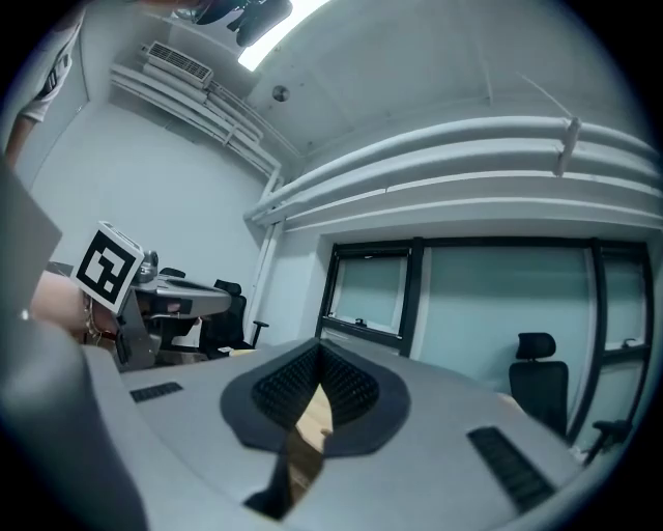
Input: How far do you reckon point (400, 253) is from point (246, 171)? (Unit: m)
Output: 2.34
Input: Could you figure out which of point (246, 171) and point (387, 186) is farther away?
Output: point (246, 171)
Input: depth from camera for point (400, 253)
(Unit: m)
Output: 1.34
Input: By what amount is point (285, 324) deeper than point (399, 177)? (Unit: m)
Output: 0.67
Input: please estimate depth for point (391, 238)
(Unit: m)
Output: 1.40
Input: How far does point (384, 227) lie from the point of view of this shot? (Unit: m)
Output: 1.24
